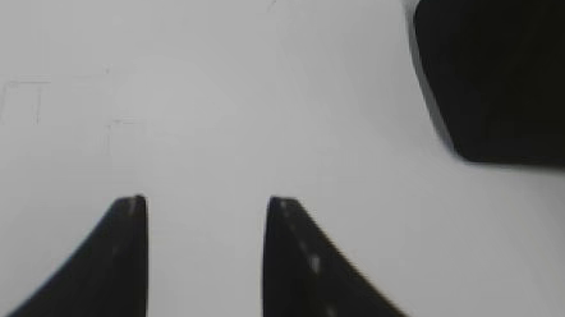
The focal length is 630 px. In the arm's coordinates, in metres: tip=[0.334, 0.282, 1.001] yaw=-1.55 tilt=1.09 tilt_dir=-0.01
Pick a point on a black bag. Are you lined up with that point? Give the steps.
Black bag: pixel (520, 5)
Going straight down, the gripper lands: below the picture
Offset right in the picture ≈ 0.172 m
Offset up in the picture ≈ 0.192 m
Picture right, in the arm's axes = (cos(yaw), sin(yaw)) = (cos(-1.55), sin(-1.55)) = (0.021, -1.000)
Picture up, in the arm's axes = (-sin(yaw), cos(yaw)) = (1.000, 0.021)
Move = offset right · picture right + offset up · picture up = 0.172 · (0.021, -1.000) + 0.192 · (1.000, 0.021) = (0.196, -0.168) m
New position = tip + move = (0.334, 0.282) + (0.196, -0.168) = (0.530, 0.114) m
Distance to move = √(0.196² + (-0.168)²) = 0.258 m
Lined up (within 0.02 m)? 0.258 ≥ 0.02, so no
